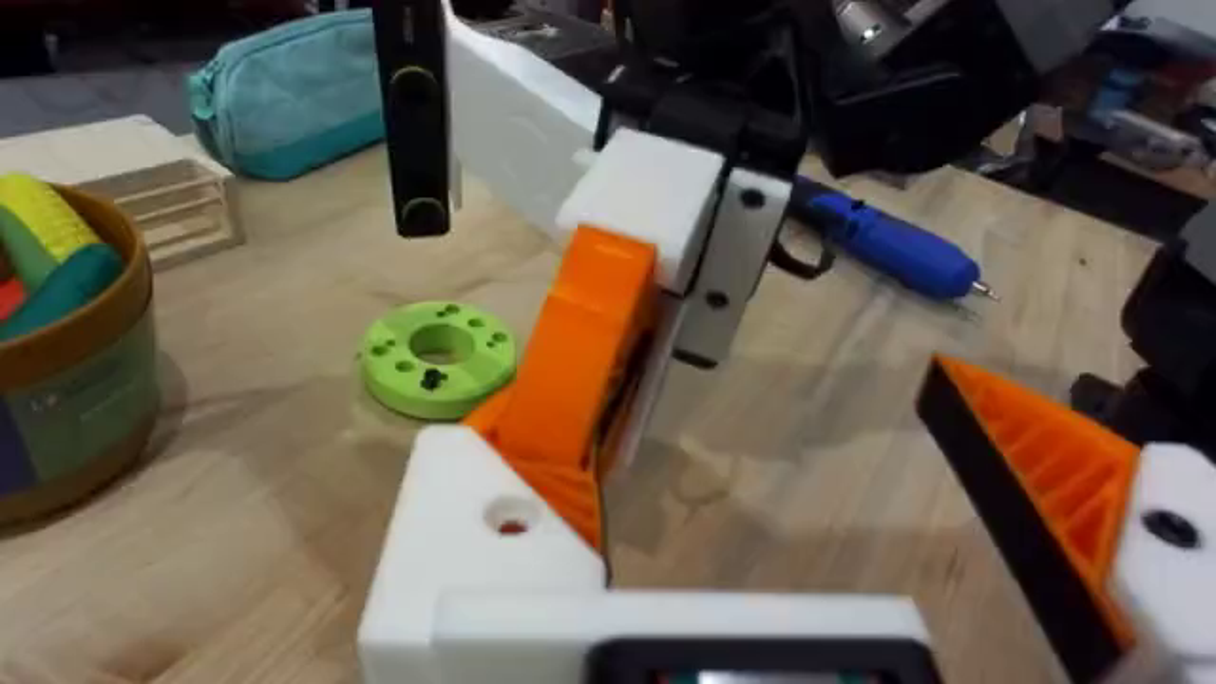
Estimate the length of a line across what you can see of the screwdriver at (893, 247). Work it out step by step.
Real size ≈ 4.5 cm
Opposite edges: (881, 273), (905, 223)
Size in the image = √((905 − 881)² + (273 − 223)²) = 55 px
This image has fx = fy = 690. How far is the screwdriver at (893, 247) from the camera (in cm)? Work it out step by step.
Distance = focal length × real size / size in the image = 690 × 4.5 / 55 = 56.5 cm
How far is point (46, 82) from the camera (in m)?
1.252
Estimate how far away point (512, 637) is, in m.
0.086
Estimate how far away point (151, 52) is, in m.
1.422
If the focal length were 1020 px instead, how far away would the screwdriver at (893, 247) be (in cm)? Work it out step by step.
Distance = focal length × real size / size in the image = 1020 × 4.5 / 55 = 83.5 cm
